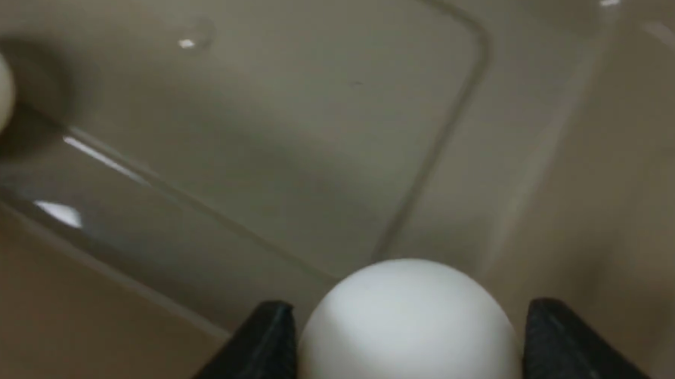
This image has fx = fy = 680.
Would you say the spot at (462, 75) is behind the spot at (626, 299), depth-wise, from the camera's view? Return a boolean.
=> true
Would you say the spot at (304, 352) is behind the spot at (82, 178), depth-wise, from the camera's view? Return a boolean.
=> false
need distance the spot at (5, 29) to the spot at (82, 178)
(Unit: cm)
=> 5.6 cm
How distant is the spot at (626, 299) from the spot at (462, 75)? (Unit: cm)
=> 10.5 cm
Depth estimate for the spot at (325, 35), please. (Unit: cm)
=> 22.9 cm
